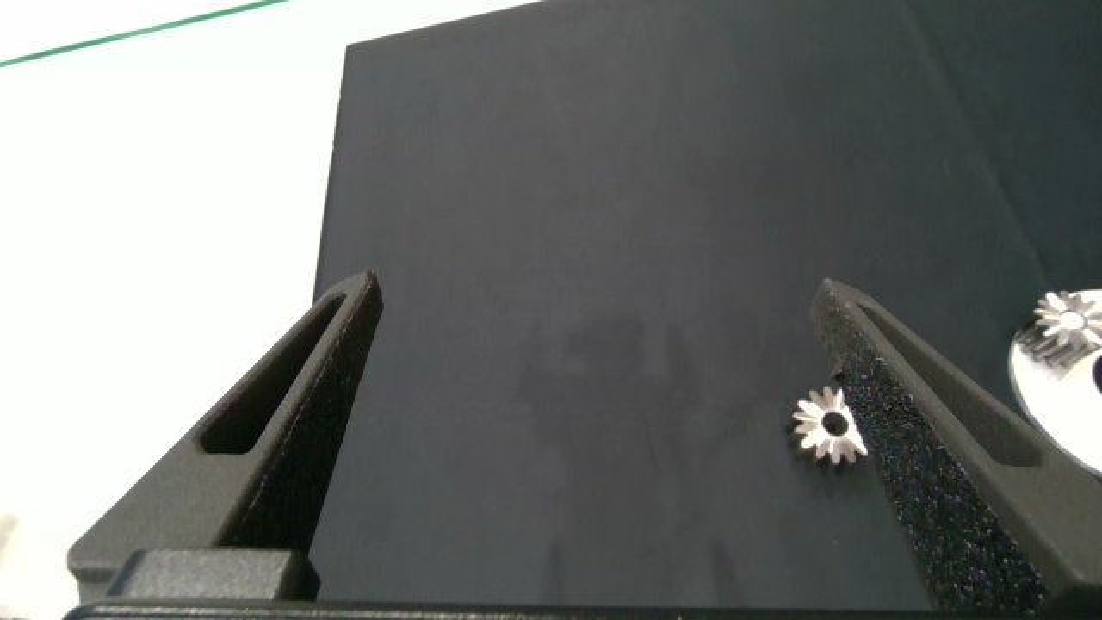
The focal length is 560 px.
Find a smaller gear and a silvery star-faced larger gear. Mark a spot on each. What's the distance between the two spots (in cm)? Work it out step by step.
Smaller gear: pixel (1061, 338), depth ≈ 35.6 cm
Silvery star-faced larger gear: pixel (823, 415), depth ≈ 36.4 cm
Difference in the image plane ≈ 15.8 cm
Depth difference = 36.4 − 35.6 = 0.8 cm
Straight-line distance = √(difference in the image plane² + depth difference²) = √(15.8² + 0.8²) = 15.8 cm
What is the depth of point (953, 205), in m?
0.448
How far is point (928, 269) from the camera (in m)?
0.428
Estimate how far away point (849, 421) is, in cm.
36.1
